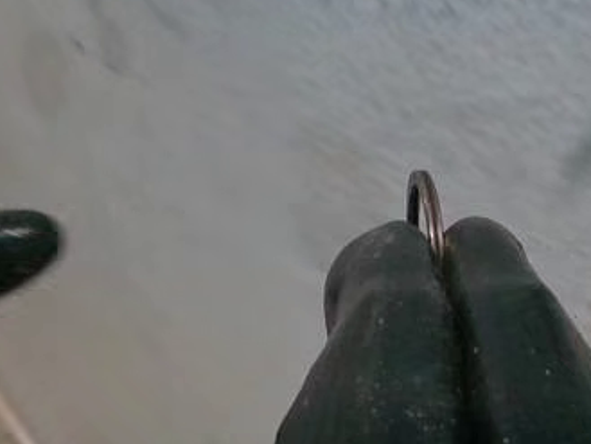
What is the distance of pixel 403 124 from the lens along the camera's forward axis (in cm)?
19.0

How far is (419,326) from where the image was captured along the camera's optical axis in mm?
67

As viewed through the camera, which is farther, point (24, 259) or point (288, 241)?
point (288, 241)

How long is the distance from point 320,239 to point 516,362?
0.182 meters

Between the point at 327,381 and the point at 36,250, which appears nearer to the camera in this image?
the point at 327,381

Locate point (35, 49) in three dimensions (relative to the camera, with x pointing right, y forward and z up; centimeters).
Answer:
(-14.0, 42.1, 9.5)

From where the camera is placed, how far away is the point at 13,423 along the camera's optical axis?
4.669 feet

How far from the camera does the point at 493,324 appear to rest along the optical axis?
0.219 ft

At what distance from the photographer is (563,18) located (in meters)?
0.139

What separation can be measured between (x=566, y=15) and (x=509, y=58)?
18mm

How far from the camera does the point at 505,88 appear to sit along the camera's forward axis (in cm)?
15.8

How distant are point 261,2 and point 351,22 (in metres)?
0.041

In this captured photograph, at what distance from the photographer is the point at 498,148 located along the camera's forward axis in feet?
0.542

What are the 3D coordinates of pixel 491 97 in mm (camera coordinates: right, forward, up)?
(45, 162, 29)

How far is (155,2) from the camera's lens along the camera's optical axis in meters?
0.279

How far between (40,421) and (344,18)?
3.544 ft

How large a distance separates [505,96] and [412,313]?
0.103m

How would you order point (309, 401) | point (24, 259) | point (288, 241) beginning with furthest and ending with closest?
point (288, 241)
point (24, 259)
point (309, 401)

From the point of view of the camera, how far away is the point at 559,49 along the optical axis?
142 millimetres

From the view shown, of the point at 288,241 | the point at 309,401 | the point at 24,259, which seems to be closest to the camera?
the point at 309,401

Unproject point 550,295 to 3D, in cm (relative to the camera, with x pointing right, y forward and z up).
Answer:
(2.7, 7.4, -0.8)
